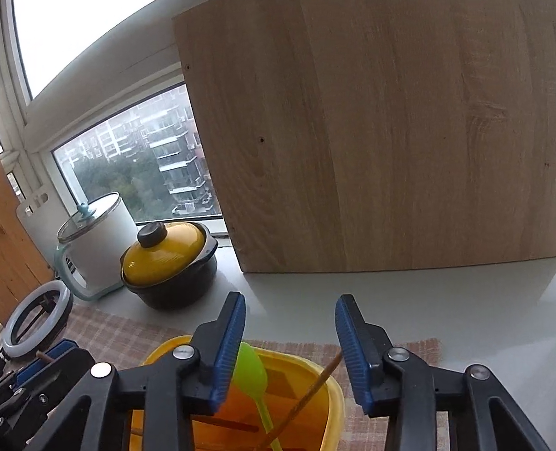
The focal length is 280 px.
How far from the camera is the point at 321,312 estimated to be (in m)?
0.36

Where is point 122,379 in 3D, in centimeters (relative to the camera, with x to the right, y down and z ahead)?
(-4.9, 4.8, 6.9)

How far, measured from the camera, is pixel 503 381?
7.56 inches

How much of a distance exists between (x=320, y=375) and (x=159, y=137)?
1.756 feet

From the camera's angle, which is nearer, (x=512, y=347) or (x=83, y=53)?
(x=512, y=347)

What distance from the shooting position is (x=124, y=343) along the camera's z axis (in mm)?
380

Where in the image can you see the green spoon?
(255, 375)

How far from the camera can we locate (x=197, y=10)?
27.6 centimetres

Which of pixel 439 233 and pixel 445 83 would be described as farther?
pixel 439 233

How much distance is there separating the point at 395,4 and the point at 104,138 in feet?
2.10

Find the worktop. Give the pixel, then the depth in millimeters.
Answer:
(445, 301), 309 millimeters

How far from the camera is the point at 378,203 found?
13.35 inches

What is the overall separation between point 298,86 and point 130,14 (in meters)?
0.35

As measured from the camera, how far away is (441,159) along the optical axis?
28.7cm

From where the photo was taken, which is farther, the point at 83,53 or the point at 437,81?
the point at 83,53

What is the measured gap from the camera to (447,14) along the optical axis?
0.20m

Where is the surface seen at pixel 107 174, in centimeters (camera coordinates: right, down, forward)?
(-43.8, -13.0, 62.1)

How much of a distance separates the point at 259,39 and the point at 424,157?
0.24 m

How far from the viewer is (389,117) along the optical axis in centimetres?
28.5
